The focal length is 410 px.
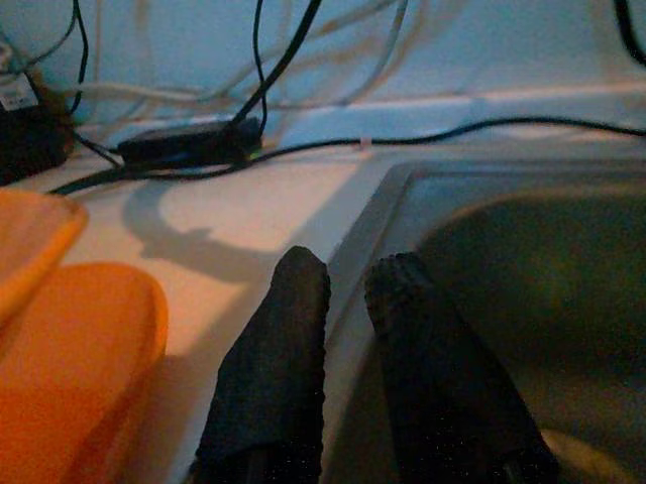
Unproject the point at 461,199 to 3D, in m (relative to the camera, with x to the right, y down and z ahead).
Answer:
(0.085, -0.022, 0.247)

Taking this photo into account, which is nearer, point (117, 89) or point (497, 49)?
point (497, 49)

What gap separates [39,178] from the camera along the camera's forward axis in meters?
0.429

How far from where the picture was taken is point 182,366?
5.75 inches

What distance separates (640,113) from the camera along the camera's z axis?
279mm

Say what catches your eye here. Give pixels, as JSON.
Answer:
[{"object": "orange plate", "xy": [70, 373]}]

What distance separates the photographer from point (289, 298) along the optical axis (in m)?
0.080

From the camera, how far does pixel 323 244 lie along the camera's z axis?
219 mm

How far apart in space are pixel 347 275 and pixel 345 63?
22.8 centimetres

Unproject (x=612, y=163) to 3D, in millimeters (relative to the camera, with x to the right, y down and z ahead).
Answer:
(183, -45, 254)

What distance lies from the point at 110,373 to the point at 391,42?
301 millimetres

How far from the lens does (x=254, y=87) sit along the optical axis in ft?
1.209

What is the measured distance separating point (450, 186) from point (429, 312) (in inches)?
7.94

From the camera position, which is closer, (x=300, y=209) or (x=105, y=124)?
(x=300, y=209)

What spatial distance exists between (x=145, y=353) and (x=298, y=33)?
0.739 ft

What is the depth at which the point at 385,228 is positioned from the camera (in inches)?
8.83

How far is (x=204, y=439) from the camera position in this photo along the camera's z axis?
6.1 centimetres

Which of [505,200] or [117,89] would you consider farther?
[117,89]
